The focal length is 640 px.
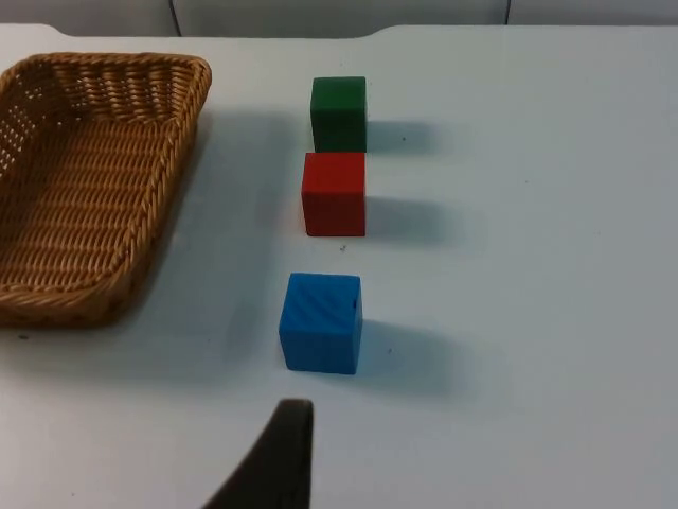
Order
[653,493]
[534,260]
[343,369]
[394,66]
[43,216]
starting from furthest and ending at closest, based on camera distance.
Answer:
[394,66]
[43,216]
[534,260]
[343,369]
[653,493]

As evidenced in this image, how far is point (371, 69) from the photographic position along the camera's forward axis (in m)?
0.703

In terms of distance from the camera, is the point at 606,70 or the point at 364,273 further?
the point at 606,70

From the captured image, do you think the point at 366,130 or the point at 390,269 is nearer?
the point at 390,269

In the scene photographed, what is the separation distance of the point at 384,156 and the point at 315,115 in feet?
0.249

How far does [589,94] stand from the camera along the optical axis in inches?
25.56

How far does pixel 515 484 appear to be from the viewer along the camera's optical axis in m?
0.391

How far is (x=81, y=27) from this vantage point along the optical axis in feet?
2.797

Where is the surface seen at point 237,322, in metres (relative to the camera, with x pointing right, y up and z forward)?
(-0.075, -0.038, 0.485)

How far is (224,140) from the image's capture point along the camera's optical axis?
63.5cm

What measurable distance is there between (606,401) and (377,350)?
0.153 metres

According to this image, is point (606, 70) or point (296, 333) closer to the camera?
point (296, 333)

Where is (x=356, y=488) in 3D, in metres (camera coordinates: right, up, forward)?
(0.011, -0.131, 0.395)

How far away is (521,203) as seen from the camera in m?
0.553

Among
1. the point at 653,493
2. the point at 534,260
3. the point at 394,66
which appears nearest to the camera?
the point at 653,493

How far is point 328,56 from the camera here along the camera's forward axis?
726mm

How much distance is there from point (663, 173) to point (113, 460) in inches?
19.55

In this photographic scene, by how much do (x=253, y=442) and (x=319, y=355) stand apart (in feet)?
0.229

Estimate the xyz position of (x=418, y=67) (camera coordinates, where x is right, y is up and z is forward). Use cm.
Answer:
(8.7, 22.2, 70.0)

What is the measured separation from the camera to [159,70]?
61.4 cm

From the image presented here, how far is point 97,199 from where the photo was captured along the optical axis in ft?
1.870

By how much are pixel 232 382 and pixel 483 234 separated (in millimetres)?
235

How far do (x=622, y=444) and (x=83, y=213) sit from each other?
453 mm
